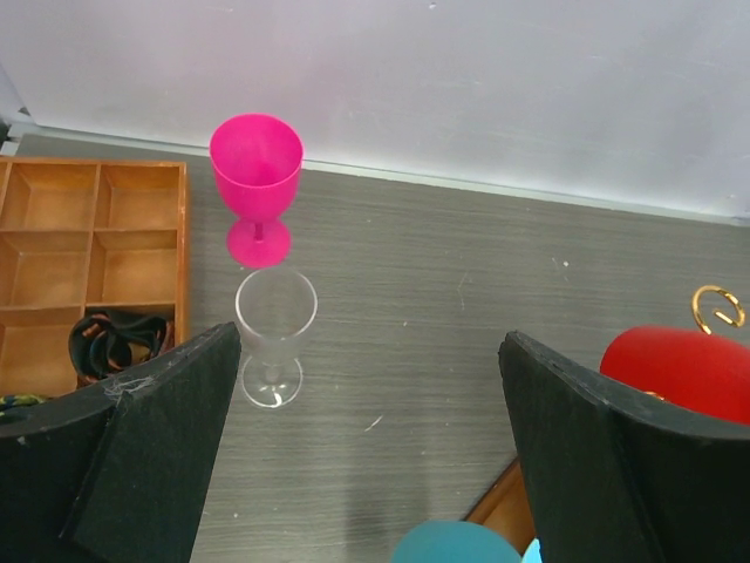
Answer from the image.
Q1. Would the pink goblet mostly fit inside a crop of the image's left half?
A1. Yes.

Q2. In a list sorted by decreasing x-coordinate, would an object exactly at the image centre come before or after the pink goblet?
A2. Before.

